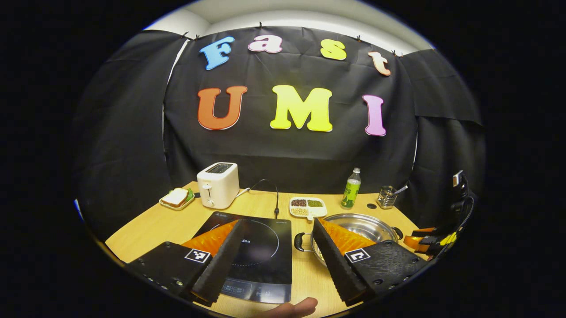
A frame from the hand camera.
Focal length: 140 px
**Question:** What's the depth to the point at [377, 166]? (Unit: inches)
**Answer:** about 28.8 in

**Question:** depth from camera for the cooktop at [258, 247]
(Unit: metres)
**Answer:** about 0.284 m

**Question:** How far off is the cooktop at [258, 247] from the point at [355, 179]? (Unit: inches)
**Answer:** about 17.8 in

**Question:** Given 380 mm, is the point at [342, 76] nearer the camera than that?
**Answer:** no

